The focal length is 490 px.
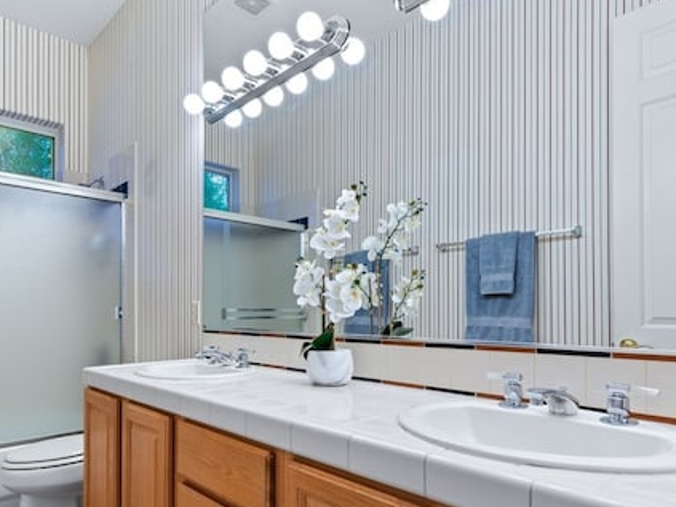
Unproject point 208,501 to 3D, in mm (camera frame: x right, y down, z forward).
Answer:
(-297, 566, 1070)

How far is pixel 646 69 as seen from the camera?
3.41 feet

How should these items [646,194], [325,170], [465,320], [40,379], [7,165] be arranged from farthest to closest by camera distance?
[7,165]
[40,379]
[325,170]
[465,320]
[646,194]

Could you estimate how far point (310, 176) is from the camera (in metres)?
1.71

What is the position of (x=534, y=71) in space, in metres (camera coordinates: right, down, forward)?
(0.45, -0.41, 1.18)

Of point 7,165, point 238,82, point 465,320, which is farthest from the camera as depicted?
point 7,165

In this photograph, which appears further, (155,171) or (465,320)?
(155,171)

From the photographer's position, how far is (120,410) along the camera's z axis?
1.44 m

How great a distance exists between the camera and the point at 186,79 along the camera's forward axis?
91.1 inches

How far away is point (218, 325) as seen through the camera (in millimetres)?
2039

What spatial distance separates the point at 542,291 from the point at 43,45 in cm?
351

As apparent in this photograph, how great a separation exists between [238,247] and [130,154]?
1247mm

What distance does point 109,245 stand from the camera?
2.84 m

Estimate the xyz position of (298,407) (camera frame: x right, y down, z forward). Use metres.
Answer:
(-0.09, 0.33, 1.04)

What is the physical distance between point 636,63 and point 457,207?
463mm

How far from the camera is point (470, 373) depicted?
1.19 metres

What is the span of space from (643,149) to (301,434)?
0.87 m

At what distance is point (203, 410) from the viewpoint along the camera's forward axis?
1.11 metres

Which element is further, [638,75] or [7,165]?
[7,165]

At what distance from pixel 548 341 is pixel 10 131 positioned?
11.5 ft

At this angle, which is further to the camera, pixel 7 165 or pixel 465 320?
pixel 7 165

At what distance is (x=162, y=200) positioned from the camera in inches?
96.9

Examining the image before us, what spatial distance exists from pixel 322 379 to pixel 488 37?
978mm
